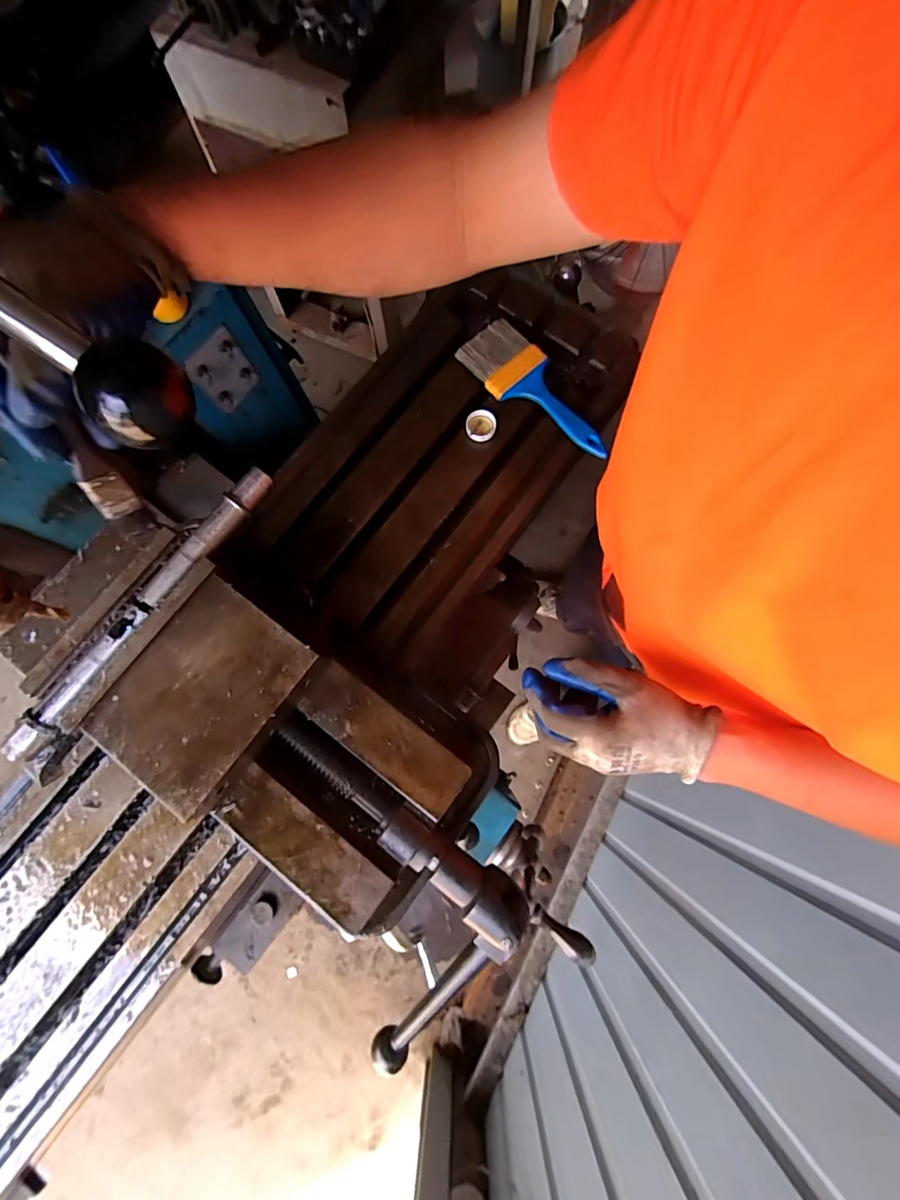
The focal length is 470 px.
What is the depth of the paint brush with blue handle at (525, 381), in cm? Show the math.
Edges: (480, 331), (603, 460)
Actual span ≈ 19.6 cm
Apparent span = √((603 − 480)² + (460 − 331)²) = 178 px
Distance from the camera = focal length × actual span / apparent span = 470 × 19.6 / 178 = 51.8 cm
